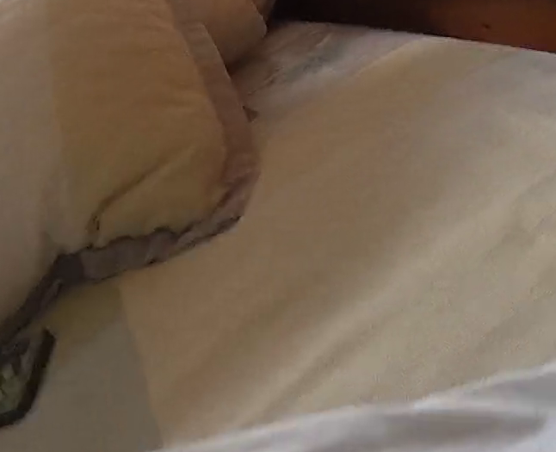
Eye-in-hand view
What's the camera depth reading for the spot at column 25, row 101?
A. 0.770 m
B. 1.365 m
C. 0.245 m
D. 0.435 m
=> D
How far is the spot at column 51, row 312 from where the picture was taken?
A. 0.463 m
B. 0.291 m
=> A
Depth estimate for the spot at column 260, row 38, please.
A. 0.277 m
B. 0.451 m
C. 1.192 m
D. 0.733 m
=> D
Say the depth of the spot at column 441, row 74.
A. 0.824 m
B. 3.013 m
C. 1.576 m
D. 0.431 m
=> D
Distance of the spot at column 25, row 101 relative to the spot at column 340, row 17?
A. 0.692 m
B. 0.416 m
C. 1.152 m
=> B
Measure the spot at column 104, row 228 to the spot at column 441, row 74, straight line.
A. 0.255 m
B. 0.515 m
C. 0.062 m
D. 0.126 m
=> A
